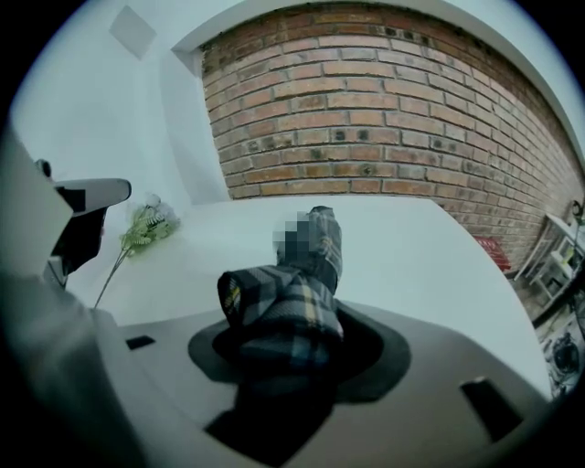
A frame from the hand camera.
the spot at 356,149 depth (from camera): 41.1 centimetres
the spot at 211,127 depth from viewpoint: 44.7 centimetres
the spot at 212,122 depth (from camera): 43.5 centimetres
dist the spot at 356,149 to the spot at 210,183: 58.3 centimetres
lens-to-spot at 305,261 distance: 11.8 centimetres
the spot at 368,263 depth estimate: 14.7 centimetres
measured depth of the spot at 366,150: 40.4 centimetres
